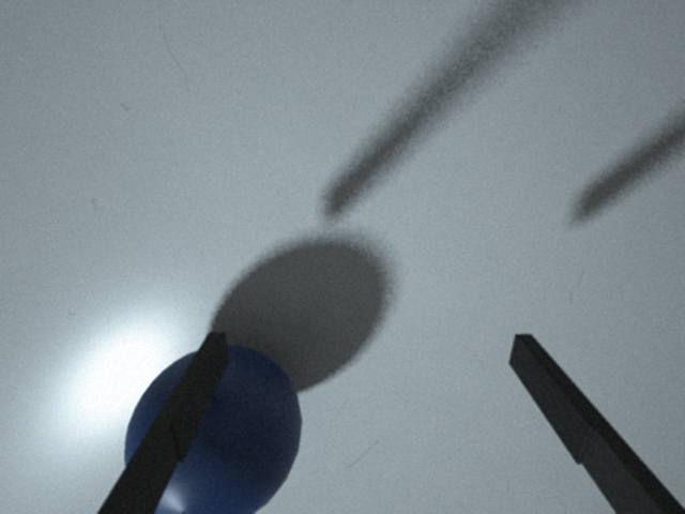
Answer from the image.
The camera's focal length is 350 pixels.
What's the distance to the ball at (228, 437) from the camera position (centimeters)? 11.4 centimeters
I'd like the distance from the camera to the spot at (524, 419). (in centimeters) 18.5 centimeters
Please compare the spot at (42, 48) and the spot at (614, 251) and say which is nearer to the camera. the spot at (42, 48)
What's the distance to the spot at (588, 116) from the camera position (centimeters)? 13.2 centimeters
Please tell me the depth of the spot at (50, 361) as seen from the camera. (in centimeters) 17.1 centimeters
Nearer to camera: the spot at (568, 157), or the spot at (424, 401)? the spot at (568, 157)
Measure the ball at (228, 437) to the spot at (614, 251), straight line. (in centimeters) 17.2 centimeters
Roughly how far is the spot at (524, 419) from the spot at (568, 157) in the actual scene (centimeters)? 13.4 centimeters
